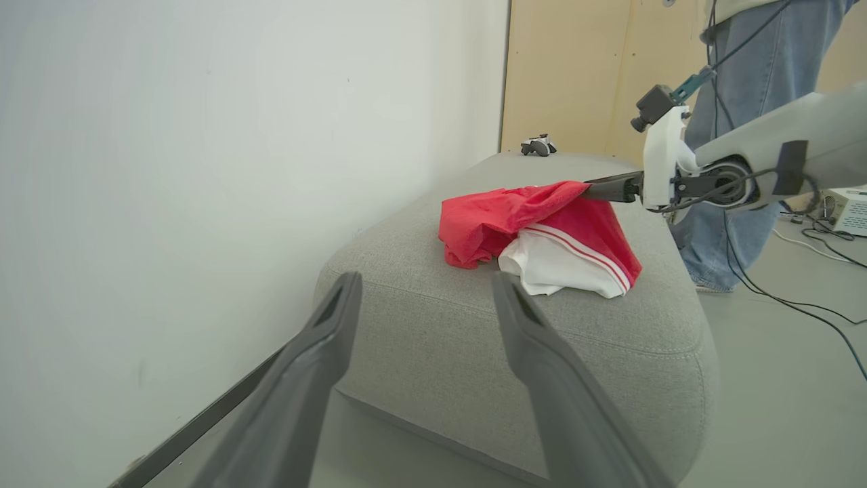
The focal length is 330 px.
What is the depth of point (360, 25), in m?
0.816
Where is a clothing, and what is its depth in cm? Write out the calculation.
Position in the image: (552, 232)
Edge pixels: (439, 232), (625, 240)
Size in pixels = √((625 − 439)² + (240 − 232)²) = 186 px
Physical size ≈ 24.1 cm
Distance = focal length × physical size ÷ size in pixels = 330 × 24.1 ÷ 186 = 42.8 cm
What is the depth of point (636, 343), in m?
0.357
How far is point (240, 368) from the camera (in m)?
0.696
